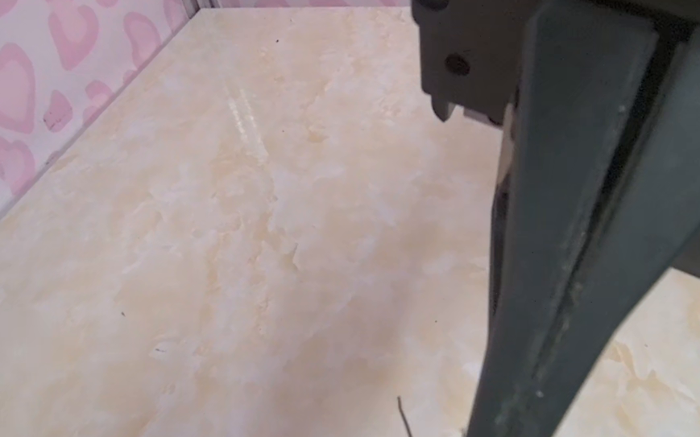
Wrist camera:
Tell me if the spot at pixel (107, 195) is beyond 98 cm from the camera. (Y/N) N
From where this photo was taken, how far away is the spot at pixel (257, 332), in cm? 35.5 cm
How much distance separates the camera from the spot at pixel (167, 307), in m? 0.388 m
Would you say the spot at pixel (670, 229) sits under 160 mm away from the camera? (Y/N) Y
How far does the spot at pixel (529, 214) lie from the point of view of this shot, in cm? 8.8 cm
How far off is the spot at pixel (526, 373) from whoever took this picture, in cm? 8.4 cm
